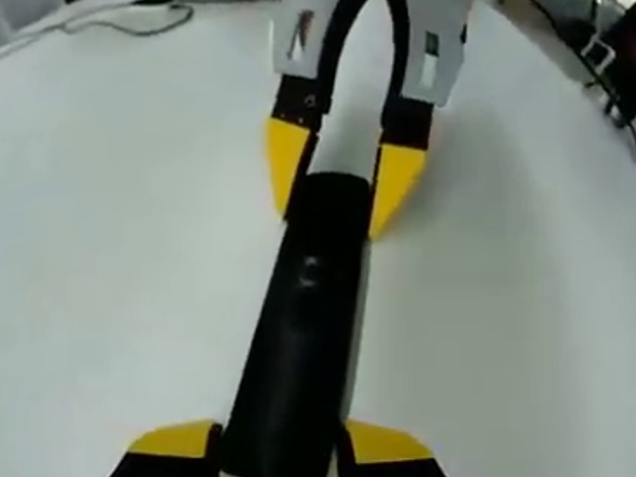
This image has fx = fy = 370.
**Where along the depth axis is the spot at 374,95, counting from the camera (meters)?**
0.281 m

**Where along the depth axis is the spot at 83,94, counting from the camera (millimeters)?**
286 mm

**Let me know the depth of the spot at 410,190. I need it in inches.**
8.2 in

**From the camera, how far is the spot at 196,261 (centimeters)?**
16.8 cm

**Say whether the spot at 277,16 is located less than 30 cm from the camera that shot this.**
yes

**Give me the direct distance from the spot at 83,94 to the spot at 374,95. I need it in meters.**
0.275 m

